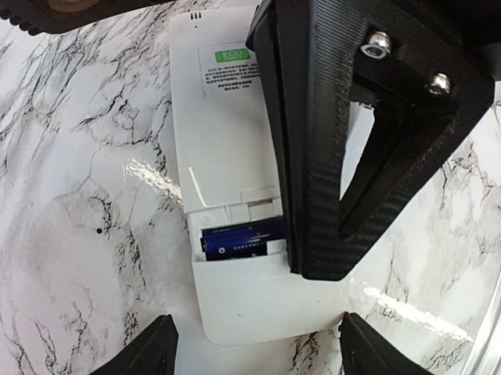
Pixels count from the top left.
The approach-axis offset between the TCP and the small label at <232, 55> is 5.5 centimeters.
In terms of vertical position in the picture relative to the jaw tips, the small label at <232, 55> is further up.
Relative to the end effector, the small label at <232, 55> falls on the left.
